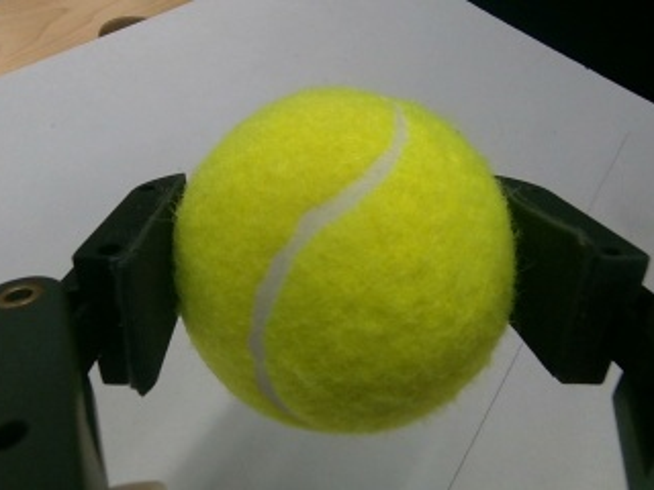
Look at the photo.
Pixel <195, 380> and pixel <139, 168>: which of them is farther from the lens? pixel <139, 168>
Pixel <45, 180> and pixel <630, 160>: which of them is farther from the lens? pixel <630, 160>
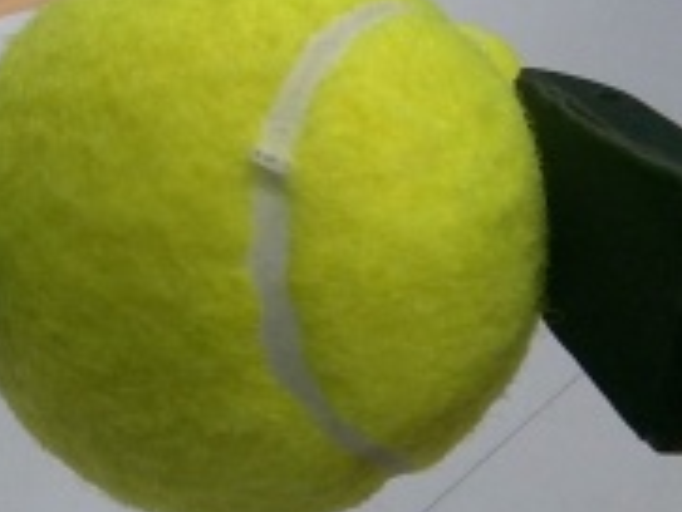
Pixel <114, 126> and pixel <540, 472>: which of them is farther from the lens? pixel <540, 472>
